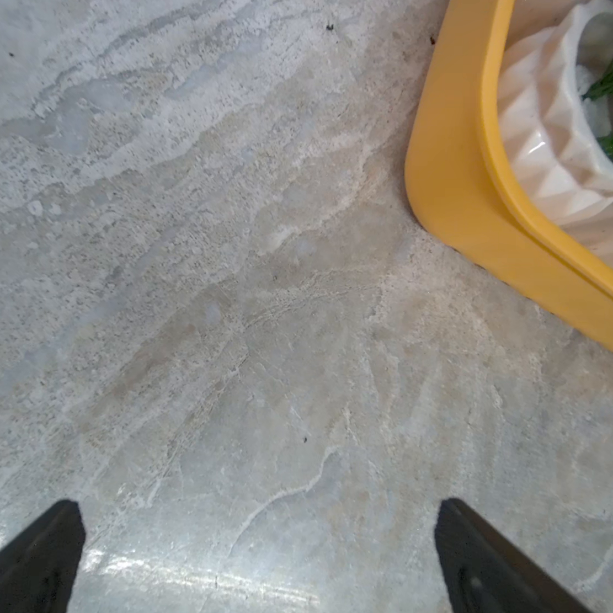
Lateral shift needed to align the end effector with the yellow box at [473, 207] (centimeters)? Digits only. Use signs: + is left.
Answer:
-9.8
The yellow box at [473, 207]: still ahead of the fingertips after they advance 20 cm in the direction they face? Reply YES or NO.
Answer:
NO.
